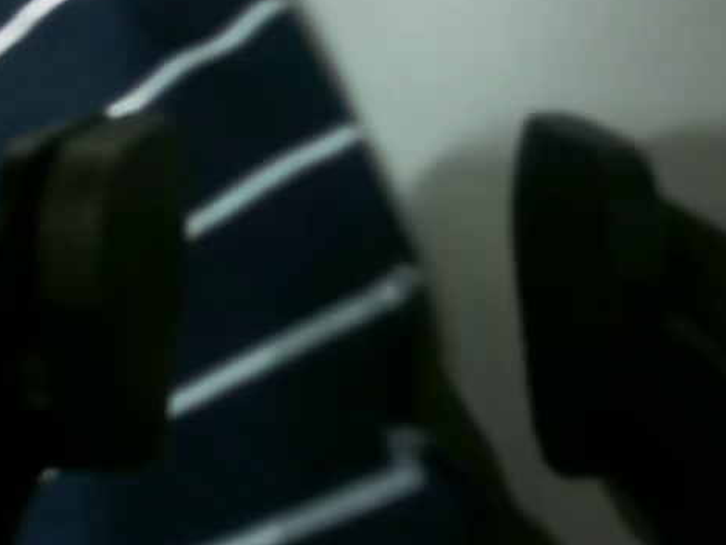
Query: camera-to-pixel x=33, y=101 minus camera-to-pixel x=671, y=167?
A) 0.5 cm
B) 1.0 cm
C) 4.0 cm
D) 2.0 cm
Result: C)
Query: Report the depth value at the striped sleeve at pixel x=214, y=206.
A) 27.2 cm
B) 14.7 cm
Result: B)
Query: How far is the striped sleeve at pixel x=214, y=206 from pixel x=460, y=233?
A) 4.3 cm
B) 14.0 cm
C) 2.4 cm
D) 7.8 cm
Result: A)
Query: Between pixel x=33, y=101 and pixel x=671, y=167, what's the distance?
A) 5.4 cm
B) 11.9 cm
Result: B)
Query: Camera distance of pixel x=197, y=336?
A) 28.0 cm
B) 3.9 cm
C) 14.5 cm
D) 7.5 cm
Result: C)
Query: From the camera's point of view, is pixel x=194, y=70 more than 6.2 cm away?
A) Yes
B) No
Result: A)
